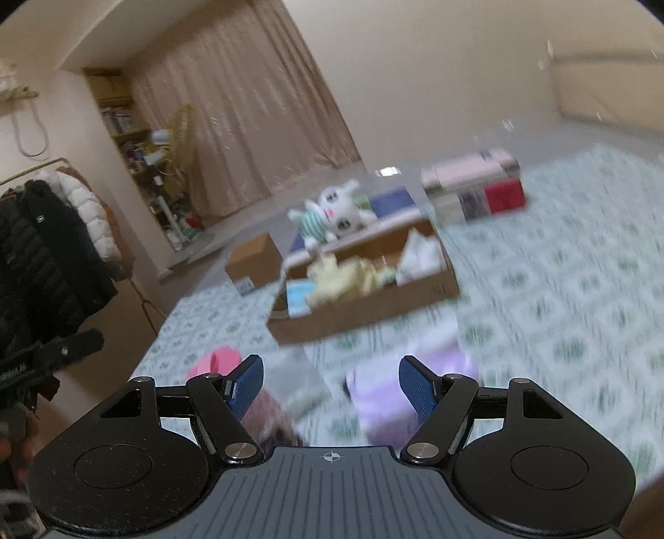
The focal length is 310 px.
> Where along the depth axis is the pale lilac folded cloth @ x=385, y=398, counting from the camera?
29.6 cm
> Of the surface at x=147, y=140 and the surface at x=136, y=352, which has the smaller depth?
the surface at x=136, y=352
> Kindly provide the distance between the surface at x=276, y=279 and the pale lilac folded cloth @ x=385, y=398.
59.5 cm
> So how far away from us is the surface at x=415, y=161 in this picture?
131.3 cm
